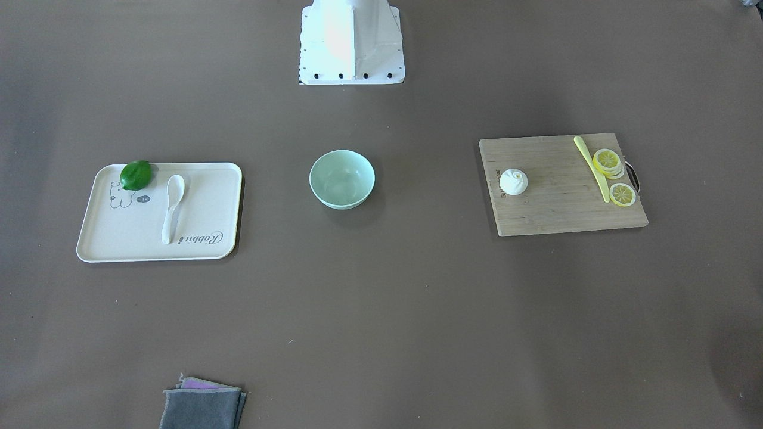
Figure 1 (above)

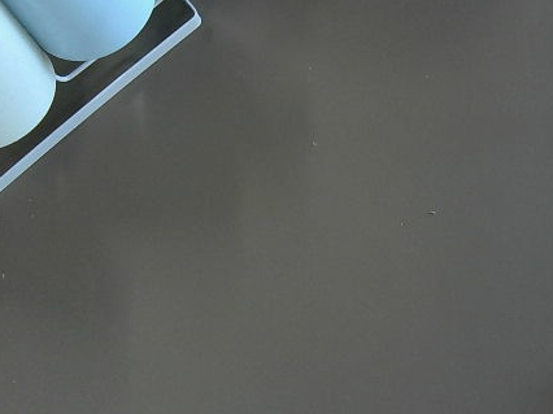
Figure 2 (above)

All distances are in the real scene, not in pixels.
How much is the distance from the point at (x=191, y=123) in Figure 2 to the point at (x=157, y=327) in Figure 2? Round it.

5 inches

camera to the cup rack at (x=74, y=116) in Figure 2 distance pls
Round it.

16 inches

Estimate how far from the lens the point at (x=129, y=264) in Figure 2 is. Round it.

16 inches

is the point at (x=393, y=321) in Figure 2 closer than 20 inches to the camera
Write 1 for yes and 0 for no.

1

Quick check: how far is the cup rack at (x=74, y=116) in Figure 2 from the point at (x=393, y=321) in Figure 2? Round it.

10 inches

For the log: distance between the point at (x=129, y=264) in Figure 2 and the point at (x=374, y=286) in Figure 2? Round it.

6 inches

